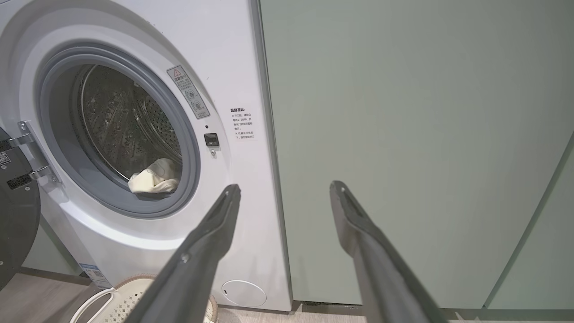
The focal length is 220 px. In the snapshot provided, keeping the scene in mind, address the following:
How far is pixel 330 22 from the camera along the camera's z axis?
260 millimetres

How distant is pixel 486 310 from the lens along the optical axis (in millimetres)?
541

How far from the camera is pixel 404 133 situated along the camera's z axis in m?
0.312

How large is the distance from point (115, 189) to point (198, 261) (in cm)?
57.4

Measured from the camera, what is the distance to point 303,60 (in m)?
0.283

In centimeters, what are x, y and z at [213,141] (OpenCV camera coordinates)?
(-12.3, -3.4, 37.0)

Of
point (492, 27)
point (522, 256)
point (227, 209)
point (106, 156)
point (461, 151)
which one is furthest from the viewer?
point (106, 156)

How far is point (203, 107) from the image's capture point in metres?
0.345

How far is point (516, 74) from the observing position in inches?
10.36

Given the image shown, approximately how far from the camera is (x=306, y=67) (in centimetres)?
28.6

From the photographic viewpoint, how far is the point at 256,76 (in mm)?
298

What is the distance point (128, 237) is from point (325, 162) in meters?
0.502

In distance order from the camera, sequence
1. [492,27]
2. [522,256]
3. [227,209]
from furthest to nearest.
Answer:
[522,256]
[492,27]
[227,209]

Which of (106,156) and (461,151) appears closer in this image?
(461,151)

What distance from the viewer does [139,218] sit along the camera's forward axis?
0.492m

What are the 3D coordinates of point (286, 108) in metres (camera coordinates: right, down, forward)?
(0.001, -0.076, 0.314)

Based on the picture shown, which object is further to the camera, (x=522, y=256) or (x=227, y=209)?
(x=522, y=256)

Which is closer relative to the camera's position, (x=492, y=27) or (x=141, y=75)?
(x=492, y=27)

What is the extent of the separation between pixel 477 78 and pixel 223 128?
35.9 centimetres

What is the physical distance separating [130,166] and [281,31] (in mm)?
535

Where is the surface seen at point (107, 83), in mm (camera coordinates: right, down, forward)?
(-389, -170, 464)

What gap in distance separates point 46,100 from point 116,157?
0.657ft

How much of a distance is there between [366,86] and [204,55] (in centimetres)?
22.1
